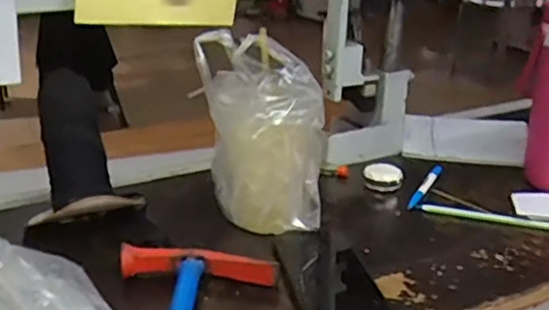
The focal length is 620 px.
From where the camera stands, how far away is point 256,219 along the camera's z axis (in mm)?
682

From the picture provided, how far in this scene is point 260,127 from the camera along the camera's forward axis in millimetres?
637

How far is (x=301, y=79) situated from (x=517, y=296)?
29.0cm

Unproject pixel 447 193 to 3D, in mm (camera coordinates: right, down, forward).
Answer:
(212, 47, 784)

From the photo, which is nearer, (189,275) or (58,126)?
(189,275)

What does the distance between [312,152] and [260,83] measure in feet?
0.30

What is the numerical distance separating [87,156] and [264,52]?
0.23m

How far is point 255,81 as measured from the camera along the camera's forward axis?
63.4 cm

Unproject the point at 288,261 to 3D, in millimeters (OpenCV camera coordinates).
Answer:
(16, 118, 703)

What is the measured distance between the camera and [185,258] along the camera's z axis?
0.59 m

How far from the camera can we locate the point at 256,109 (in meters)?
0.63

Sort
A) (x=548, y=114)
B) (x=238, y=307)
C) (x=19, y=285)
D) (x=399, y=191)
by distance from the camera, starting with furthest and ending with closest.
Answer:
1. (x=548, y=114)
2. (x=399, y=191)
3. (x=238, y=307)
4. (x=19, y=285)

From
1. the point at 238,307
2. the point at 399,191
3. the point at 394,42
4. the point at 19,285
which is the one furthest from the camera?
the point at 394,42

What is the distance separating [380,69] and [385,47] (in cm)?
3.1

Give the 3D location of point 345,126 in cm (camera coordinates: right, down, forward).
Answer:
(11.3, -4.5, 100.0)

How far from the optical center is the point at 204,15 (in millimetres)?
773

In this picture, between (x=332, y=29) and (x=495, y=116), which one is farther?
(x=495, y=116)

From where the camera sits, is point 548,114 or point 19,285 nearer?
point 19,285

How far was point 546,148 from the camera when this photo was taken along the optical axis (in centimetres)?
108.8

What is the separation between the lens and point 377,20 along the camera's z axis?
0.85 m

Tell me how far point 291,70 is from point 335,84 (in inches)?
8.35

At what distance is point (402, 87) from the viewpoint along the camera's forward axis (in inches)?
35.47

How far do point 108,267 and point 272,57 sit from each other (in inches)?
11.03
